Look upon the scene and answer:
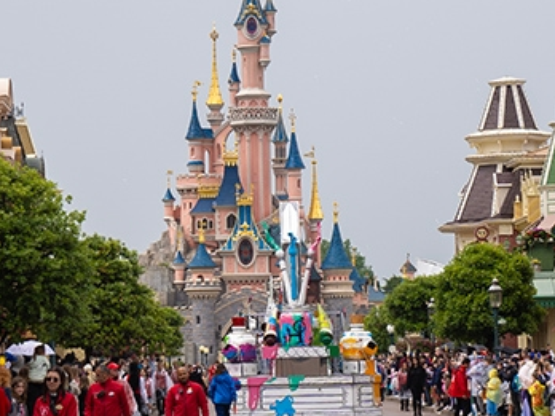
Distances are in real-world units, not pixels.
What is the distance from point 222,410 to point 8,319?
206 inches

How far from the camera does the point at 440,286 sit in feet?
233

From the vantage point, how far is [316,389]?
146ft

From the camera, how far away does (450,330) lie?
226 feet

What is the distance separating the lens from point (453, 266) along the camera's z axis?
231ft

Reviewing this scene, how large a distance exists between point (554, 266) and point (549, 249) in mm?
910

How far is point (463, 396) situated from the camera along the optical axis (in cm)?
4020

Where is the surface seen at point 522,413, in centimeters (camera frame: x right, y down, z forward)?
(536, 452, 3954)

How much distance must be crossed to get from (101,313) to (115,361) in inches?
970

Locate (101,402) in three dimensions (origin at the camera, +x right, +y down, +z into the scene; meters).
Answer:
(-2.22, 2.45, 22.44)

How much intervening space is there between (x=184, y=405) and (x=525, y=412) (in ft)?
53.2

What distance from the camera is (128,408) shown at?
2312cm

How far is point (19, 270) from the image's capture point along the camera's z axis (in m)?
36.8

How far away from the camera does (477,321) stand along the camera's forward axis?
68.0 meters

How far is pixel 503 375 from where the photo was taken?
4238 centimetres

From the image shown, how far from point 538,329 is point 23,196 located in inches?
1504

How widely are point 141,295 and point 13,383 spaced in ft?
174

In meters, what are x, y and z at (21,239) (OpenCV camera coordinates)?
(-5.34, 0.67, 37.17)
